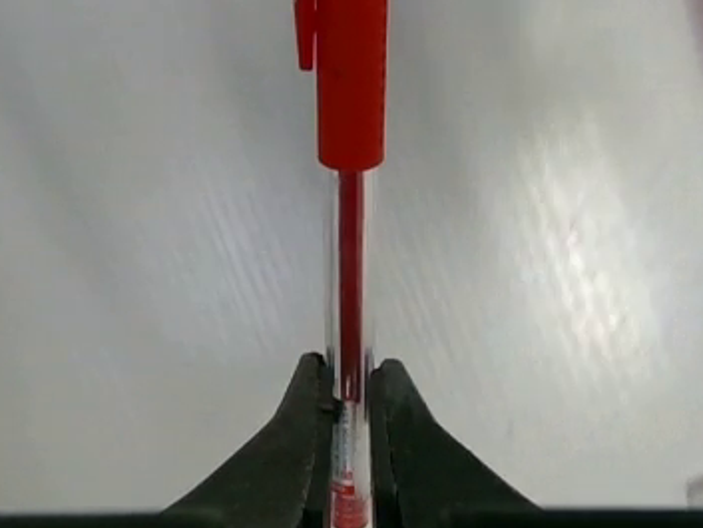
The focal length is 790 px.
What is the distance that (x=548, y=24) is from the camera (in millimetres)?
229

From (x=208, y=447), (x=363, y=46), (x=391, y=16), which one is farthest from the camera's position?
(x=208, y=447)

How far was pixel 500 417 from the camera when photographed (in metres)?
0.27

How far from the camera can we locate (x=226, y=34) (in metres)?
0.24

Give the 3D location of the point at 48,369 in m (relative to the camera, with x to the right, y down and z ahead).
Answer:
(-0.111, 0.039, 0.290)

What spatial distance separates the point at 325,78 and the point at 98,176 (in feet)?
0.55

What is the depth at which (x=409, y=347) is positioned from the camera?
26.7 cm

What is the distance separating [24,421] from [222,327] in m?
0.09

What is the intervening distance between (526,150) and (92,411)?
0.600 feet

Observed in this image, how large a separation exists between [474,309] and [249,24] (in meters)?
0.12

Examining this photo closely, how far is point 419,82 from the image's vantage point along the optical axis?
0.24 meters

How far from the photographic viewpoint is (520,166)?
24.3 cm

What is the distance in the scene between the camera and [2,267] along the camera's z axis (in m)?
0.28

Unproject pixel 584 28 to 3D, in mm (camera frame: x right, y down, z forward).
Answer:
(68, -69, 228)

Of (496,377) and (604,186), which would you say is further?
(496,377)

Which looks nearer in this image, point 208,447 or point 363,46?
point 363,46

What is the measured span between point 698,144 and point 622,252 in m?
0.04

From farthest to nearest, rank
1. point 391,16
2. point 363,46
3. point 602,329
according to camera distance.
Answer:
1. point 602,329
2. point 391,16
3. point 363,46

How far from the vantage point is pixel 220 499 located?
83 millimetres

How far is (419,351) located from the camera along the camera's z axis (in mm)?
268

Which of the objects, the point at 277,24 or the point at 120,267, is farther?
the point at 120,267

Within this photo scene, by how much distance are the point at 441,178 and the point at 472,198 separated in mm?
12

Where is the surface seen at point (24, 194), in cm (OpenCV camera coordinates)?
(-11.2, -2.4, 26.9)
